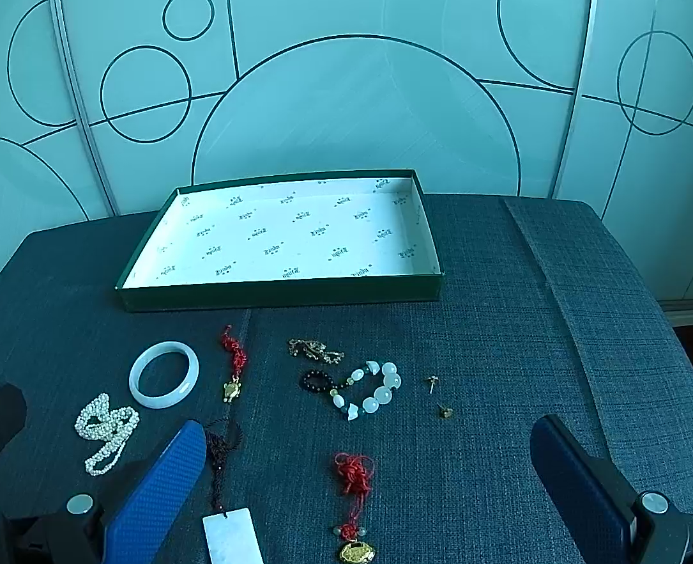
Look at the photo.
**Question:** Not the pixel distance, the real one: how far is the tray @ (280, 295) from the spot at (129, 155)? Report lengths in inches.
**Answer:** Around 15.0 in.

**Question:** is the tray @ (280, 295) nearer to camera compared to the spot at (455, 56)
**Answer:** Yes.

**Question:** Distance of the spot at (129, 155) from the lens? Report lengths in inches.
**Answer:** Around 20.5 in.

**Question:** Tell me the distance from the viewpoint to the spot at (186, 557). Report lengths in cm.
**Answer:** Around 20.4 cm.

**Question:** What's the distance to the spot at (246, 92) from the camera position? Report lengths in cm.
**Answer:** Around 47.1 cm.

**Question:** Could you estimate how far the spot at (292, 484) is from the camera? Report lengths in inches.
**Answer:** Around 9.8 in.

